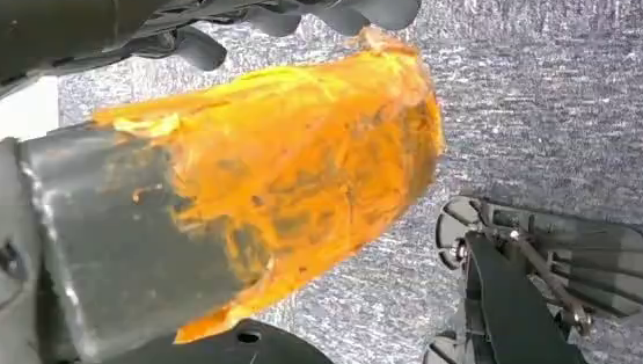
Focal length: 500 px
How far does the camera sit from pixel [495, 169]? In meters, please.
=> 0.565 m.
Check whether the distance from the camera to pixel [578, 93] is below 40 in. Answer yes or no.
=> Yes.
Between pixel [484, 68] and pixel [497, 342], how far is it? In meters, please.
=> 0.349 m.
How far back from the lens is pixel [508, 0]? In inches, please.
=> 20.9 in.
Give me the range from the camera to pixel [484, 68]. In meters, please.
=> 0.555 m.
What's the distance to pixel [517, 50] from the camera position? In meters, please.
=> 0.533 m.
